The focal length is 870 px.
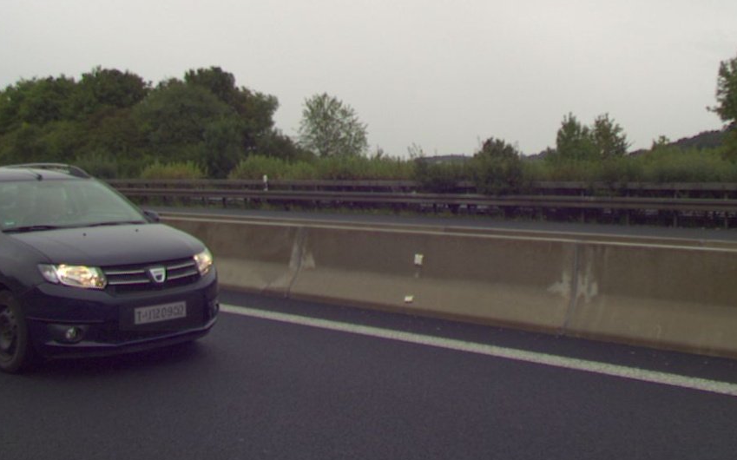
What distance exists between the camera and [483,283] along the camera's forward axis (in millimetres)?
8396

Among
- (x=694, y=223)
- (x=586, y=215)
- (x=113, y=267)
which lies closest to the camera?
(x=113, y=267)

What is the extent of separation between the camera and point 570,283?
25.6 feet

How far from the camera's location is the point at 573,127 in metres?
54.0

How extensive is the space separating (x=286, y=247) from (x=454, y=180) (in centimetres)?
1794

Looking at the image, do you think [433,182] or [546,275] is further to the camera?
[433,182]

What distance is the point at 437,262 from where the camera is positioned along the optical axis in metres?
8.79

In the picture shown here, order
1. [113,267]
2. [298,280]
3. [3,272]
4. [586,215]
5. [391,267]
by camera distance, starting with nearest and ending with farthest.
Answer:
[3,272], [113,267], [391,267], [298,280], [586,215]

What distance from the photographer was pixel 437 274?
877 cm

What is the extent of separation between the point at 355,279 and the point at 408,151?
63.2 ft

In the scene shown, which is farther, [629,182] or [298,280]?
[629,182]

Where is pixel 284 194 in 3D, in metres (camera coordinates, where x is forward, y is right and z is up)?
(33.63, -3.26, 1.34)

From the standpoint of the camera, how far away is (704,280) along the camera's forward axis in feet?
23.0

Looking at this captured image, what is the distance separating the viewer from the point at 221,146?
75952 mm

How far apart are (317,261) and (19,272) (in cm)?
366

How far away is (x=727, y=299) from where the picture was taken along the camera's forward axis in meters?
6.85

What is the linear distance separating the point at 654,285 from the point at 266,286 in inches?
182

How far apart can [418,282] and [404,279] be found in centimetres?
17

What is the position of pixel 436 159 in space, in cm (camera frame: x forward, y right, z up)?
(2945, 230, 236)

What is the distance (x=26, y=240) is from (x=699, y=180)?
63.6 feet

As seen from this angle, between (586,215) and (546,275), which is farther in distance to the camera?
(586,215)

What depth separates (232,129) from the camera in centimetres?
7758

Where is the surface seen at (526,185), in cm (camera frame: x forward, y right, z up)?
(2587, 473, 131)
